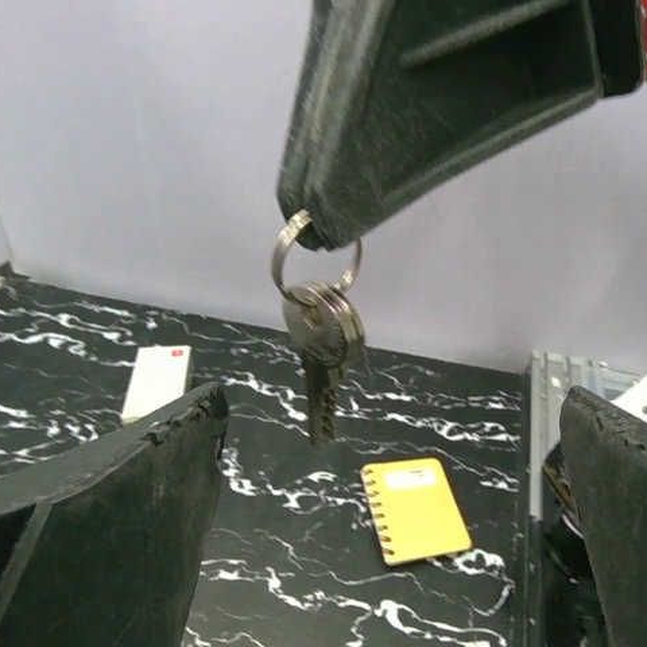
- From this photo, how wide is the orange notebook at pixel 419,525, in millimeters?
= 79
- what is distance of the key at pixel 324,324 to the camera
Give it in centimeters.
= 11.7
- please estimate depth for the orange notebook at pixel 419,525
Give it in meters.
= 0.531
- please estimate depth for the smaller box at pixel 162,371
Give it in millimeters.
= 625
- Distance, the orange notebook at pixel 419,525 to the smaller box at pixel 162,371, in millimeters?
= 319
